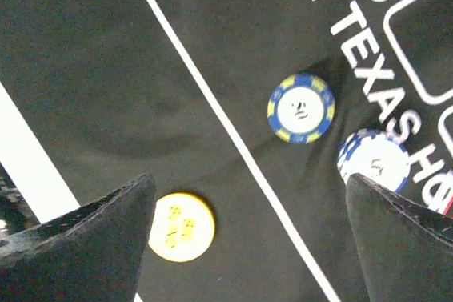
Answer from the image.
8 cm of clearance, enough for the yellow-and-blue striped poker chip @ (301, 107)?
Yes.

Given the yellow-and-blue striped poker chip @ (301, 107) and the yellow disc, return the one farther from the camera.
The yellow disc.

